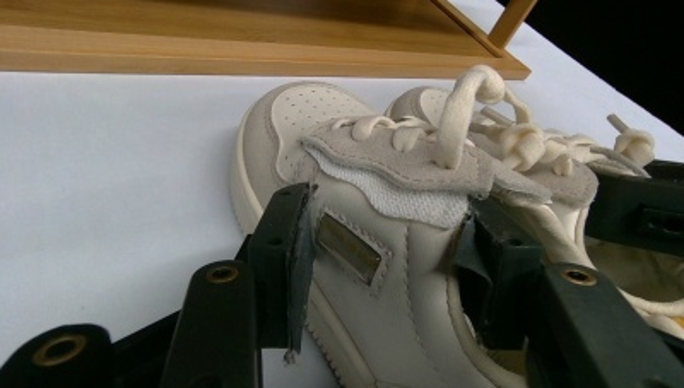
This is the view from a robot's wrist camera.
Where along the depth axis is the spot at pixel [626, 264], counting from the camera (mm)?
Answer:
124 millimeters from the camera.
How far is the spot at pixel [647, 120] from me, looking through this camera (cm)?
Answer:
Looks like 38.4 centimeters.
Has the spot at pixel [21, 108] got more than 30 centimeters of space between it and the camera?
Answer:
no
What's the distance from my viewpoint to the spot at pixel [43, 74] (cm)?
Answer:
I'd say 16.2 centimeters.
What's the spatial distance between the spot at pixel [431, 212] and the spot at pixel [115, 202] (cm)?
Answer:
About 11.1 centimeters apart.
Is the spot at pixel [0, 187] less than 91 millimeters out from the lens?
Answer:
no
